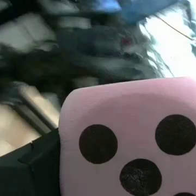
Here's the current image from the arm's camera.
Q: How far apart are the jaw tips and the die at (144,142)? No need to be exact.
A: 3 cm
